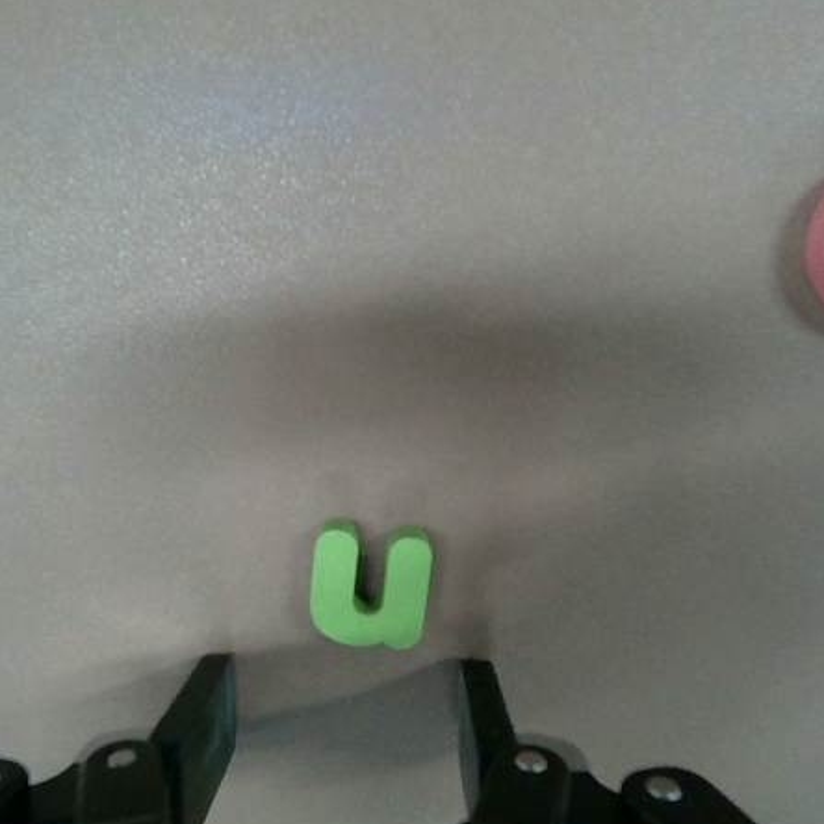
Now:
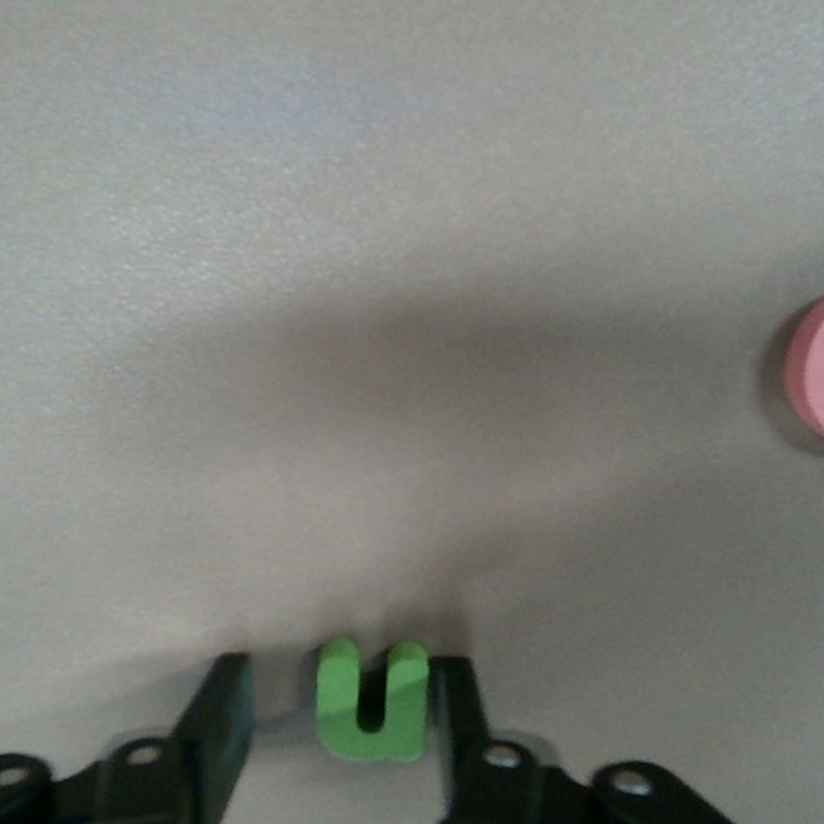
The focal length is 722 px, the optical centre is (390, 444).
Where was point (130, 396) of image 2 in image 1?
[124, 259]
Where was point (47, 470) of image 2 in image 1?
[34, 338]
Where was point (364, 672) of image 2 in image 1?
[363, 561]
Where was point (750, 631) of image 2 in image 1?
[760, 524]
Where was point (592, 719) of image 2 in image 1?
[597, 614]
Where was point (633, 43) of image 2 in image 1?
out of view
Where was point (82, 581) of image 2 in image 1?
[69, 459]
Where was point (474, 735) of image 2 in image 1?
on the gripper
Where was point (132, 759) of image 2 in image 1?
on the gripper
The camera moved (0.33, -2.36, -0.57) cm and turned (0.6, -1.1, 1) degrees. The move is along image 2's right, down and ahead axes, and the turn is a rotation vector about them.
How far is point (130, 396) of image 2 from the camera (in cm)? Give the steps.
Same point in image 1: (124, 259)
Lens distortion: small
Without the rotation = (124, 259) rotated by (-0.6, 1.1, -1) degrees = (137, 273)
Shift in y = 273 - 396 = -123 px
Pixels from centre = 273 - 444 = -171 px
Depth = (focal length * move down - pixels from centre * move ahead) / shift = (722 * (-2.36) - (-171) * (-0.57)) / (-123) = (-1703.92 - 97.47) / (-123) = -1801.39 / (-123) = 14.6 cm
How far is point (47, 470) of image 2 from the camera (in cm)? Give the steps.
Same point in image 1: (34, 338)
Lens distortion: small
Without the rotation = (34, 338) rotated by (-0.6, 1.1, -1) degrees = (50, 353)
Shift in y = 353 - 470 = -117 px
Pixels from centre = 353 - 444 = -91 px
Depth = (focal length * move down - pixels from centre * move ahead) / shift = (722 * (-2.36) - (-91) * (-0.57)) / (-117) = (-1703.92 - 51.87) / (-117) = -1755.79 / (-117) = 15.0 cm
